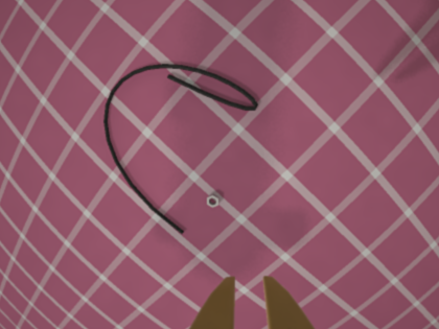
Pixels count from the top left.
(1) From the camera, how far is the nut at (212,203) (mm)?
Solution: 245 mm.
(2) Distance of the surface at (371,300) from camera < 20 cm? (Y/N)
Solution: N.
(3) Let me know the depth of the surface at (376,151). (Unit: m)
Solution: 0.217 m.
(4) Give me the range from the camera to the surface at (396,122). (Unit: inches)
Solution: 8.2 in.
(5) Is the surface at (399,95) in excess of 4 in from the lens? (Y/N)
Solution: Y.
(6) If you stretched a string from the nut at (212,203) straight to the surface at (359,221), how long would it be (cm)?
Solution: 13.2 cm.
